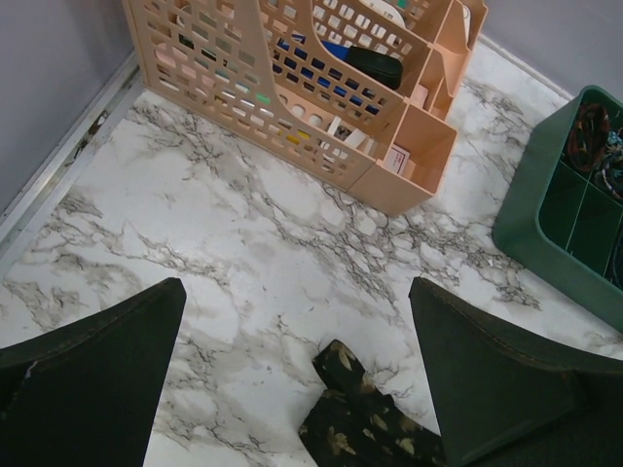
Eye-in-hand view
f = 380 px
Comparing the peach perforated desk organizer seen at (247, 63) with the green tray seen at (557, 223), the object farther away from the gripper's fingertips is the green tray.
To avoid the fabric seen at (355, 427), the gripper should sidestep left.
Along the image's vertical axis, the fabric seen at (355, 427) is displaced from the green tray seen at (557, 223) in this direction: down.
